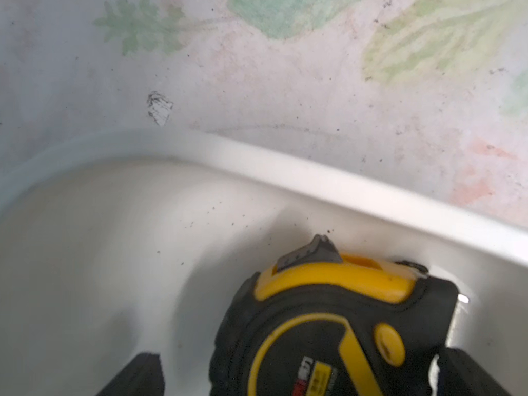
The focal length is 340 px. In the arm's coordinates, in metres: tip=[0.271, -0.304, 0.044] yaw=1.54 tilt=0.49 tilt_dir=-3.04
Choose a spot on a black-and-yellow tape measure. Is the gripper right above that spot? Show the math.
Black-and-yellow tape measure: pixel (327, 353)
Going straight down, the gripper lands at: (297, 356)
Error right in the image ~ 0.009 m
Error up in the image ~ 0.006 m
Image right, in the arm's axes = (cos(yaw), sin(yaw)) = (cos(1.54), sin(1.54)) = (0.031, 1.000)
Image up, in the arm's axes = (-sin(yaw), cos(yaw)) = (-1.000, 0.031)
Move = error right * image right + error up * image up = 0.009 * (0.031, 1.000) + 0.006 * (-1.000, 0.031) = (-0.006, 0.009) m
New position = tip + move = (0.271, -0.304) + (-0.006, 0.009) = (0.265, -0.295) m
Length of the move = sqrt((-0.006)**2 + 0.009**2) = 0.011 m
Lined up (within 0.02 m)? 0.011 < 0.02, so yes
